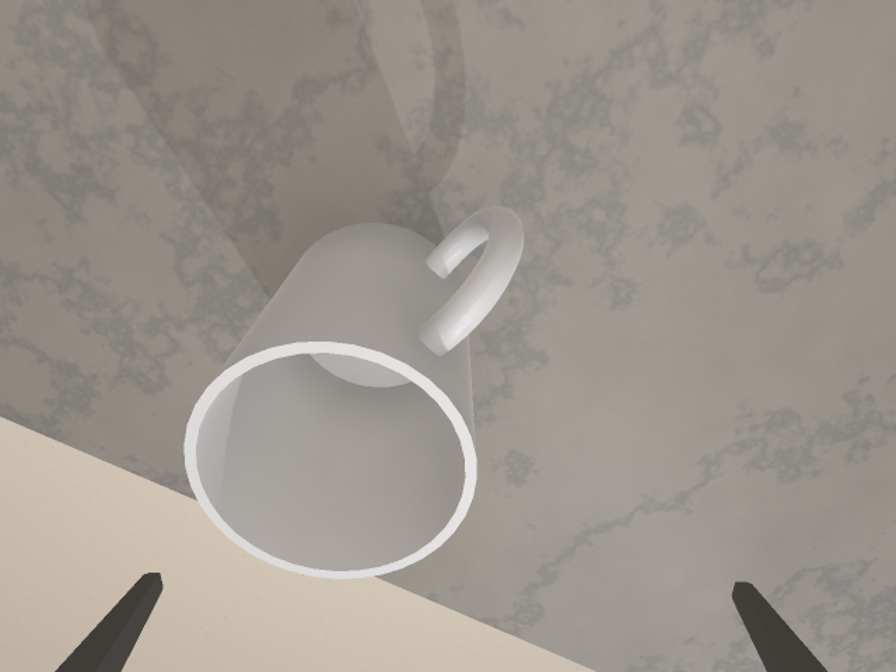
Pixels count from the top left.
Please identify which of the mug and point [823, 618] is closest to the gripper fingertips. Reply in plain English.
It's the mug.

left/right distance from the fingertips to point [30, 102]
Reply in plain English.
Should be 153 millimeters left.

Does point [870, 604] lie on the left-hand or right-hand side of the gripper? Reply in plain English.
Point [870, 604]? right.

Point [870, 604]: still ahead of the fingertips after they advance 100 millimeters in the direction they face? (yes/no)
Yes.

